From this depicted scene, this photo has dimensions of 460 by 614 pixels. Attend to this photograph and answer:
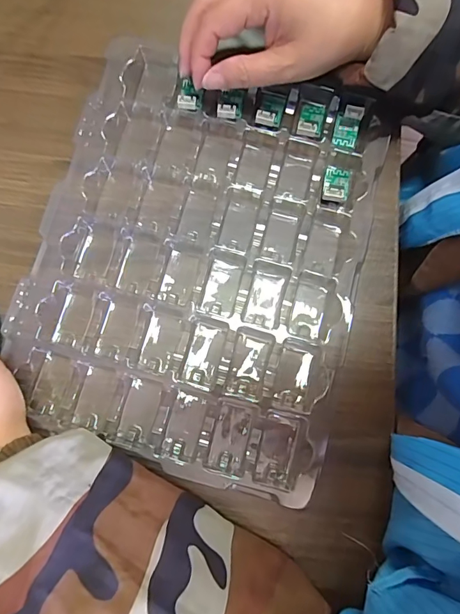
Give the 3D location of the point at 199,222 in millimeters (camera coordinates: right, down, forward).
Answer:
(-22, -60, 302)

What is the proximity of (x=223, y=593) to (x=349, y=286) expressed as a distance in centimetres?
19.2

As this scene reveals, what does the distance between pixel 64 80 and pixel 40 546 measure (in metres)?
0.31

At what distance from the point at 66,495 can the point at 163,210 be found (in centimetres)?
18.8

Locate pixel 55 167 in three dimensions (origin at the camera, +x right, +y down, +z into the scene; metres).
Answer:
(-0.126, -0.101, 0.304)

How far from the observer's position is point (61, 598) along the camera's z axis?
0.18 metres

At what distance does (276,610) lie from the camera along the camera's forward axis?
21.7cm

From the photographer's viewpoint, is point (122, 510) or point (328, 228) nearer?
point (122, 510)

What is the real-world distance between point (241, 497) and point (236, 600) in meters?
0.06

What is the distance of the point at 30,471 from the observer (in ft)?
0.66

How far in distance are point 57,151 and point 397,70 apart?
234 mm

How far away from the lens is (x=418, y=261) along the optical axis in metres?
0.30

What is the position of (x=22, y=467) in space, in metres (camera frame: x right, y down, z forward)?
(-0.098, 0.076, 0.200)

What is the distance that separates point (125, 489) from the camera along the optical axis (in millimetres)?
221

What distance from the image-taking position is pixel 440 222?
0.863ft

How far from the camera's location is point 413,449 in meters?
0.23

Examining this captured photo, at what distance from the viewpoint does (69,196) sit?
30.0 centimetres

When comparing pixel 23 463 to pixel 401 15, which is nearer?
pixel 23 463

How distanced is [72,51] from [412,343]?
1.098ft

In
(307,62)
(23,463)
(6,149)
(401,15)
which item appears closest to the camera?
(23,463)

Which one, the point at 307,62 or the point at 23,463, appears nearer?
the point at 23,463

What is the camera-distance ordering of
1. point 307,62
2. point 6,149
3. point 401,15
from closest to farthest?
point 401,15 < point 307,62 < point 6,149

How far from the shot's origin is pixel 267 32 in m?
0.27
